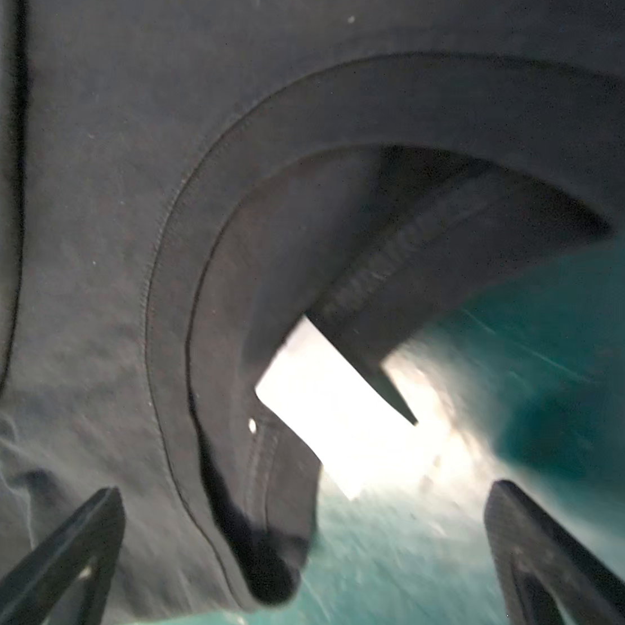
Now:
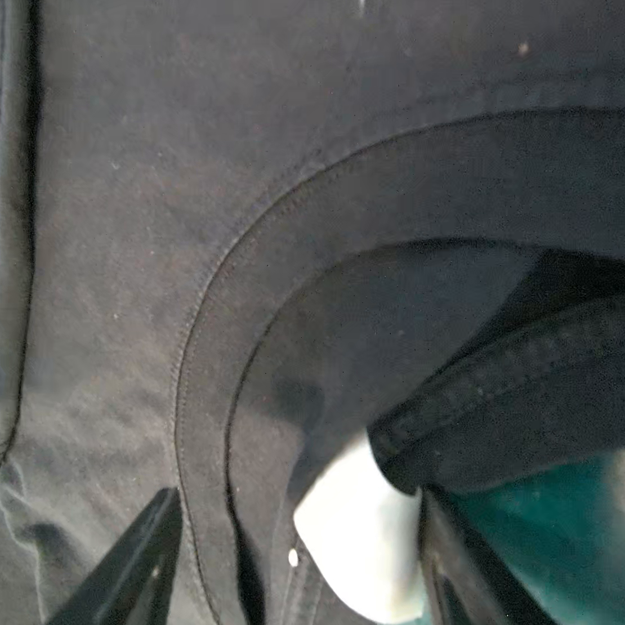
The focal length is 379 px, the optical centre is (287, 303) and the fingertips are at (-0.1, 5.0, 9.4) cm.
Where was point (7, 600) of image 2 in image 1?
out of view
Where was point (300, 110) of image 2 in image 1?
[222, 76]
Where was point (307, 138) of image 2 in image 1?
[228, 96]
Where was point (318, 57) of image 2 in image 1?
[232, 36]
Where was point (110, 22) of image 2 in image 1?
[82, 21]
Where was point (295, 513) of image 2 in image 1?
[257, 385]
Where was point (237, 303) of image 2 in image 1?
[188, 232]
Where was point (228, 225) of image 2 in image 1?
[179, 171]
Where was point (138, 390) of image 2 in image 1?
[114, 324]
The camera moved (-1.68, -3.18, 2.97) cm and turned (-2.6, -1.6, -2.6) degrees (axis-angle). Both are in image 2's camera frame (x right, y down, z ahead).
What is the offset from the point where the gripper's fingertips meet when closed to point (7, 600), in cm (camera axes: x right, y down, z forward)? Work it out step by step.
Match in image 1: out of view, so can't triangulate
Estimated depth ≈ 23.9 cm
Right of the camera ≈ -17.7 cm
Down from the camera ≈ 17.6 cm
From the fingertips = (right, down, depth) − fingertips = (-17.7, 17.6, 23.9) − (-0.1, 5.0, 9.4) = (-17.6, 12.6, 14.5) cm
Between the fingers? no
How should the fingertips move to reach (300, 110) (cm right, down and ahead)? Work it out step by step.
Match in image 1: (222, 76)
Lens distortion: small, but non-square pixels can throw off triangulation
Estimated depth ≈ 8.7 cm
Right of the camera ≈ 0.3 cm
Down from the camera ≈ -4.2 cm
From the fingertips = (right, down, depth) − fingertips = (0.3, -4.2, 8.7) − (-0.1, 5.0, 9.4) = (0.4, -9.2, -0.7) cm
Between the fingers? no
